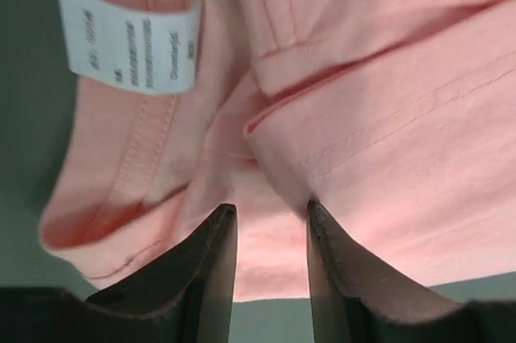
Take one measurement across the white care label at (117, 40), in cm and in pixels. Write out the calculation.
Real size ≈ 3.4 cm
Edge pixels: (65, 36), (196, 48)
Size in pixels = √((196 - 65)² + (48 - 36)²) = 132 px
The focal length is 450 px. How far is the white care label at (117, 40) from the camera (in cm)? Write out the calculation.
Depth = focal length · real size / size in pixels = 450 · 3.4 / 132 = 11.6 cm
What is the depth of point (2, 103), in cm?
12.6
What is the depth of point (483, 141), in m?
0.152
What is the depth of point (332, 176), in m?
0.146
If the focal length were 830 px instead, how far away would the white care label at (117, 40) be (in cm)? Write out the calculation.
Depth = focal length · real size / size in pixels = 830 · 3.4 / 132 = 21.4 cm
